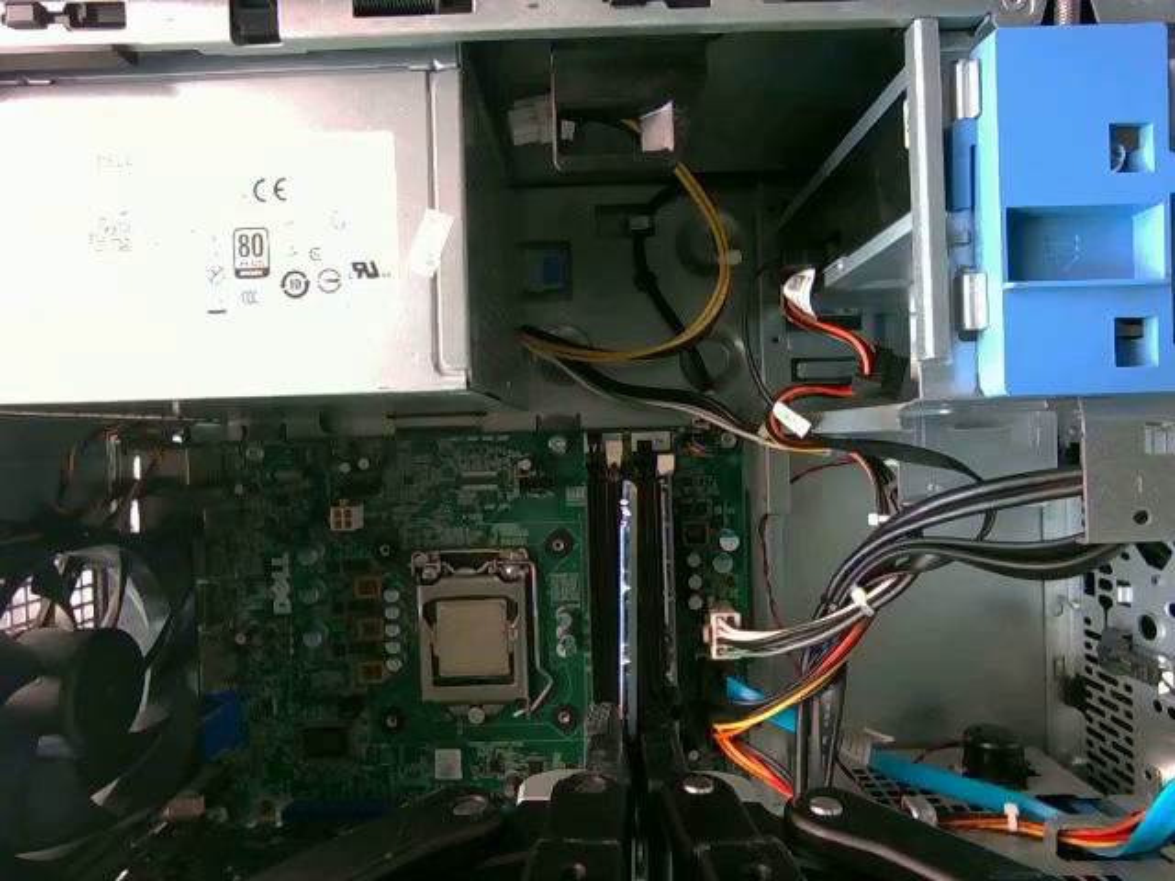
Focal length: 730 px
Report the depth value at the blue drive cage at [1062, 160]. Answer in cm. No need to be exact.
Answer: 16 centimeters, roughly.
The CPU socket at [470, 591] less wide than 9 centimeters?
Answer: yes
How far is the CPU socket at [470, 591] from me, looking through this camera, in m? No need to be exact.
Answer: The depth is 0.31 meters.
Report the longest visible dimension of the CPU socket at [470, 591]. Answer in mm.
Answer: I make the CPU socket at [470, 591] about 66 millimeters.
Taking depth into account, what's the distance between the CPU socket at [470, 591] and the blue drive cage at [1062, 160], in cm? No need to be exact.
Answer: About 25 centimeters.
